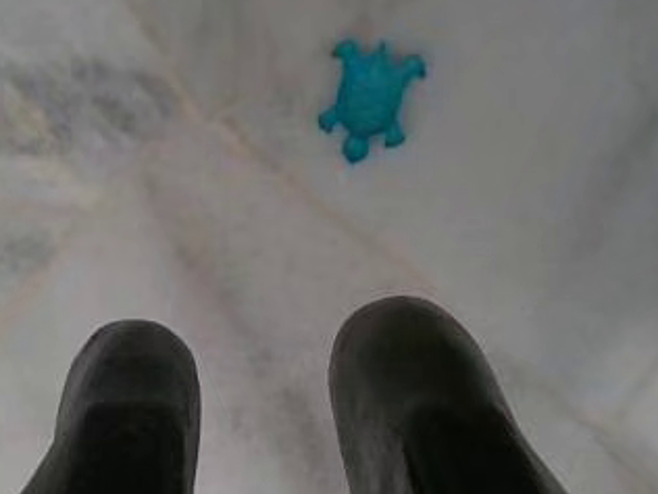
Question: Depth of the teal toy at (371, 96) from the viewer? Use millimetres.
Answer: 674 millimetres.

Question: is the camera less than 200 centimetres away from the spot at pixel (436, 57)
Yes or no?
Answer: Yes.

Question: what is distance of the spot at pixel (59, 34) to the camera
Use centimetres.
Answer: 69.8 centimetres.

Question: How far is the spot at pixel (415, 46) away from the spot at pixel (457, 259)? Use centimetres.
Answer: 17.1 centimetres.

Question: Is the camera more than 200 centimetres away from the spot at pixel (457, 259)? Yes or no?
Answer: No.

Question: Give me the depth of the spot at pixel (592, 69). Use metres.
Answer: 0.697 metres.

